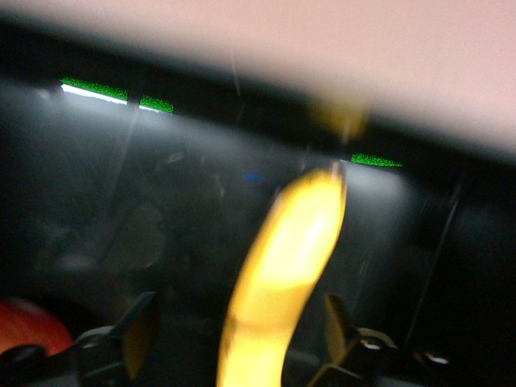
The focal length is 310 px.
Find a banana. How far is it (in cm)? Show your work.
Location: (290, 258)
Edges: (244, 261), (313, 288)
Span in the image = sqrt((313 - 244)^2 + (288 - 261)^2) = 74 px
True span ≈ 3.6 cm
Depth = focal length * true span / span in the image = 310 * 3.6 / 74 = 15.1 cm
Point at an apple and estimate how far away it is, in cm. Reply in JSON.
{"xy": [28, 326], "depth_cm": 16.0}
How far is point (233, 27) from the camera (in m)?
0.17
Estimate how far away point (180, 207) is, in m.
0.18
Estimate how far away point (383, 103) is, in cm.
17.6
